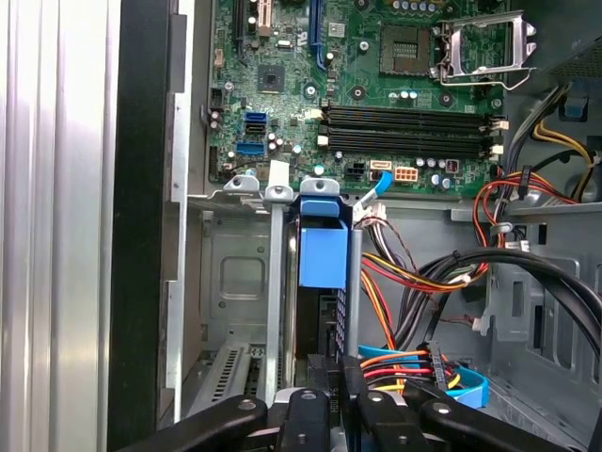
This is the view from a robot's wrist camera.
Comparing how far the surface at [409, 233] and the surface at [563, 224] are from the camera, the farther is the surface at [409, 233].
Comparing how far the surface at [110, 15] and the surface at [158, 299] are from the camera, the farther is the surface at [110, 15].
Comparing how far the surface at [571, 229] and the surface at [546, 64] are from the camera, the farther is the surface at [546, 64].
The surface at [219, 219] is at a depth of 324 mm.
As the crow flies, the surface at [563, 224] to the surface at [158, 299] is 258 mm.
